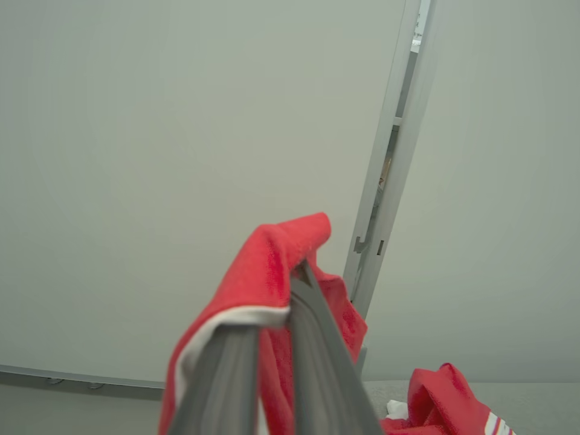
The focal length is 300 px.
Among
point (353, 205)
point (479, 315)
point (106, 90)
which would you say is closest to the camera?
point (106, 90)

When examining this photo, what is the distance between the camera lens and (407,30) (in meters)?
0.560

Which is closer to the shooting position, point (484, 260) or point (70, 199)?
point (70, 199)

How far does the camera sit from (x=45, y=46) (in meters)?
0.469

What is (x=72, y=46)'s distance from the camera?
1.562ft

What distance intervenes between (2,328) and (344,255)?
0.783m

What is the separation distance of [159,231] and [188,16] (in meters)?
0.402

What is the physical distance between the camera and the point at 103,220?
1.863 ft

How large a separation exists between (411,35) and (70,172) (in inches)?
27.47

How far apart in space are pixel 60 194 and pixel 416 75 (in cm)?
73.2

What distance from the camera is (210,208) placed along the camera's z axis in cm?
59.5

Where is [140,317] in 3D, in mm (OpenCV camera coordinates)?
(-331, 223, 631)

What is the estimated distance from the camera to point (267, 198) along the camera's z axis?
60.8 cm

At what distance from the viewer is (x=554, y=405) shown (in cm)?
45.6

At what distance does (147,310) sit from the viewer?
0.629m

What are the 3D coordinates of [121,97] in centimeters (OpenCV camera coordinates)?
(-30.7, -22.0, 51.4)

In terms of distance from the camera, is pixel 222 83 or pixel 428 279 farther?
pixel 428 279

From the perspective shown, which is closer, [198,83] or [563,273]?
[198,83]

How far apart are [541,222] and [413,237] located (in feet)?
1.000

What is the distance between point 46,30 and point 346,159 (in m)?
0.593

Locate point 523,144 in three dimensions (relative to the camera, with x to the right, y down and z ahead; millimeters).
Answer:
(493, -155, 654)

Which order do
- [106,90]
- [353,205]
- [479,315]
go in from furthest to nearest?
1. [479,315]
2. [353,205]
3. [106,90]

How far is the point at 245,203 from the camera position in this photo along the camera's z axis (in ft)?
1.980
